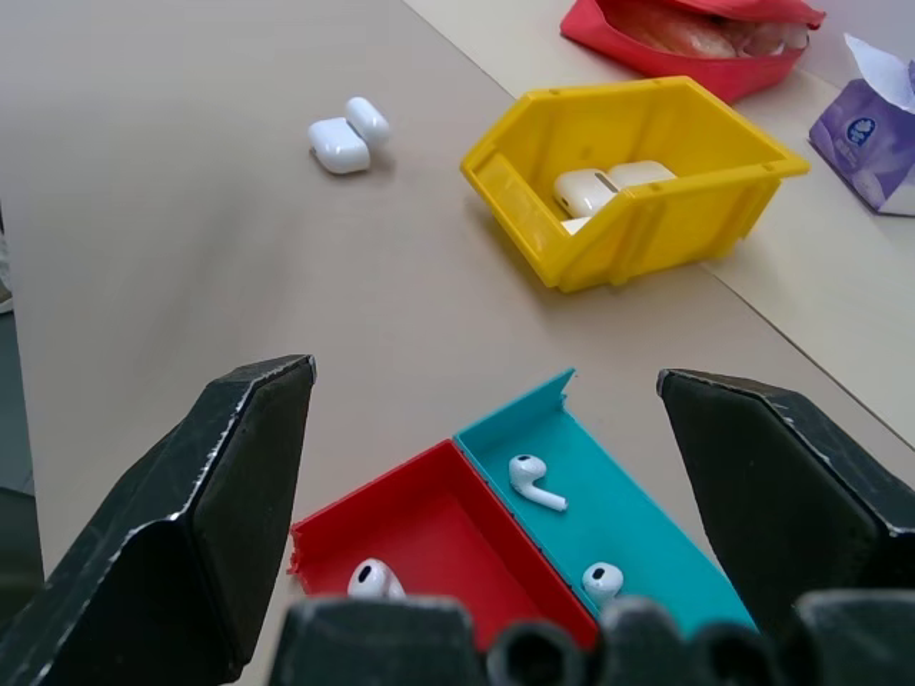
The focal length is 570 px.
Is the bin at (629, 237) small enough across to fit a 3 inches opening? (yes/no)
no
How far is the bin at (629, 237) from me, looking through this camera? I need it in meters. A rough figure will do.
roughly 0.30 meters
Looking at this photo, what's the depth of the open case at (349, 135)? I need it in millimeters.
roughly 386 millimeters
